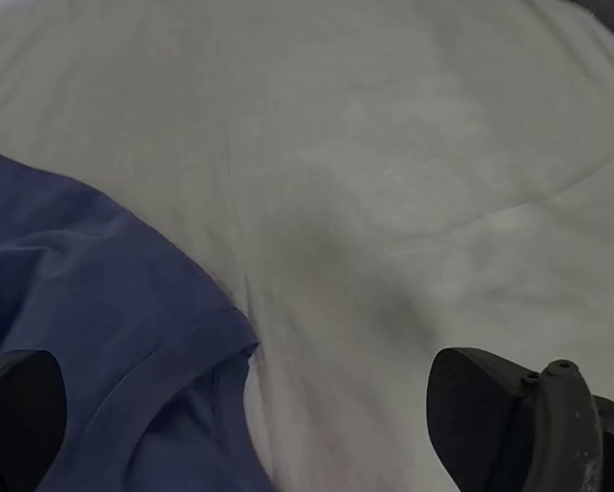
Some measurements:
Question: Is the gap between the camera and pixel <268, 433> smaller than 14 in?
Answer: yes

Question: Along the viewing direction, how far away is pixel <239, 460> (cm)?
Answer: 14.8 cm

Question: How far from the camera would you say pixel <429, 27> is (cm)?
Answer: 33.5 cm

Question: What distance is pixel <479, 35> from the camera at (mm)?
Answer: 328 mm

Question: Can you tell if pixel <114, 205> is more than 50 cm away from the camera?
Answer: no

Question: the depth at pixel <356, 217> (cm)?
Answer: 20.8 cm

